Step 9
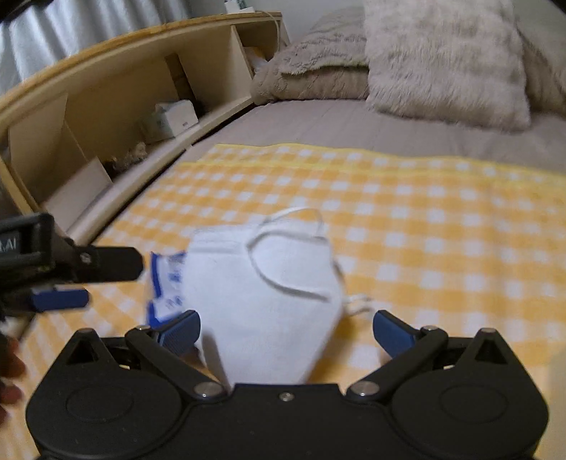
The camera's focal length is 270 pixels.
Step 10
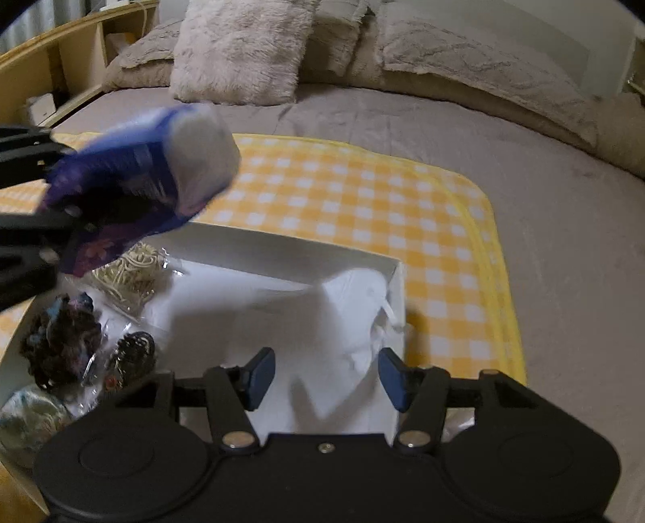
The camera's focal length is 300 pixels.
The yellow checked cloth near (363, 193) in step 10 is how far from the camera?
Approximately 35.8 cm.
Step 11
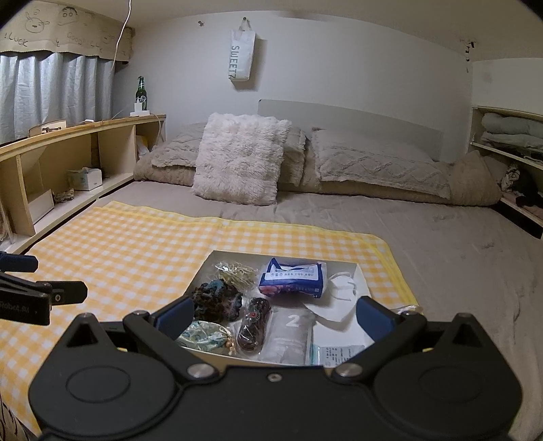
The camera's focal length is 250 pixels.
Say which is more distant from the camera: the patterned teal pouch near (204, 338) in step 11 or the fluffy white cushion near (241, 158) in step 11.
The fluffy white cushion.
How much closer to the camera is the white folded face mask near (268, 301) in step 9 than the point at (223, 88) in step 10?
34.9 cm.
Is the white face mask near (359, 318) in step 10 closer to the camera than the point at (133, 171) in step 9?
Yes.
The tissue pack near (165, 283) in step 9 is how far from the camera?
Approximately 18.9 cm.
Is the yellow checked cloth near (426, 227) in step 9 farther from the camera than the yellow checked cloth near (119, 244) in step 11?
No.
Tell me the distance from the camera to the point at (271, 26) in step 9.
Approximately 80.8 cm.
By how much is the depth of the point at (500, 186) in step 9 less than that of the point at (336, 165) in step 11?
80.7 cm.
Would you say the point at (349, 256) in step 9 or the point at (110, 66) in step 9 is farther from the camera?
The point at (110, 66) in step 9.
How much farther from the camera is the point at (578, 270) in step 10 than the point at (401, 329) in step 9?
21.5 cm.
